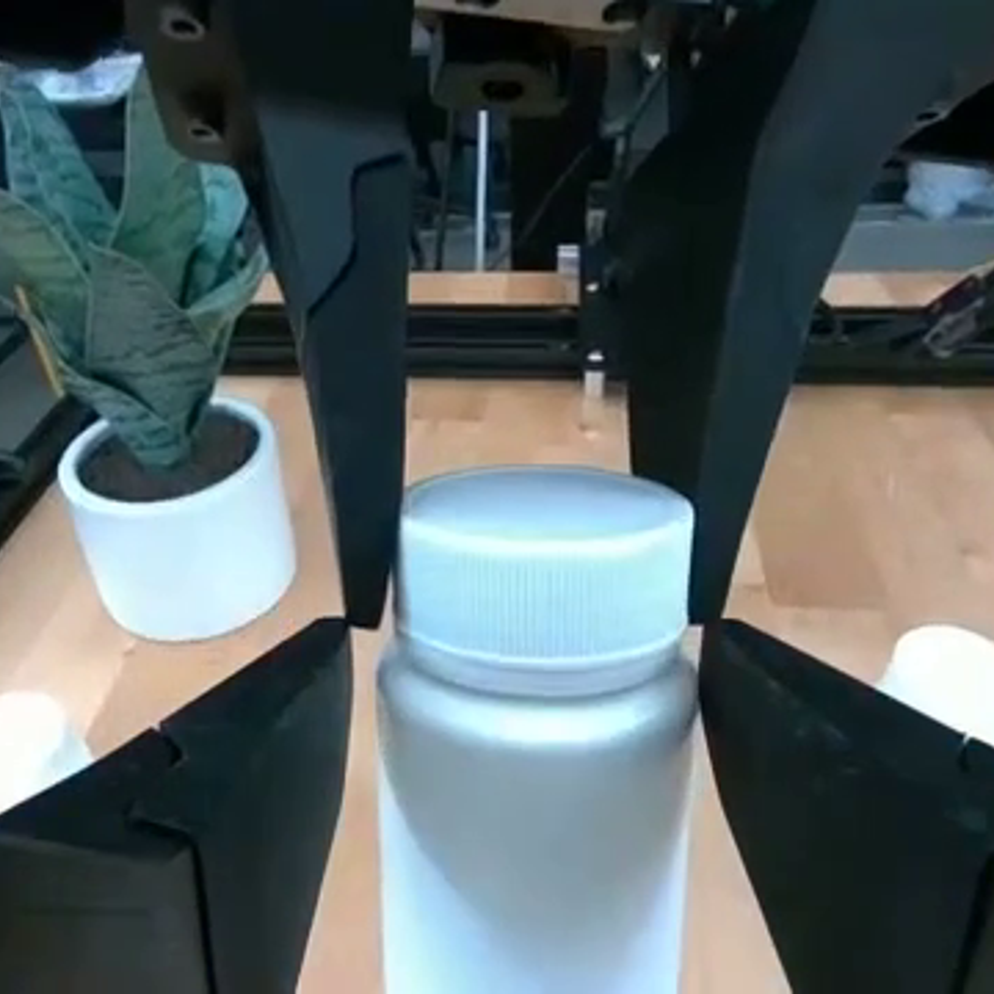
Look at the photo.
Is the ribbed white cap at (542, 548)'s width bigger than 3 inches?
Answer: No.
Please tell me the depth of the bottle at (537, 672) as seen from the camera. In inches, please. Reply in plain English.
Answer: Measured from the camera, the bottle at (537, 672) is 3.8 inches away.
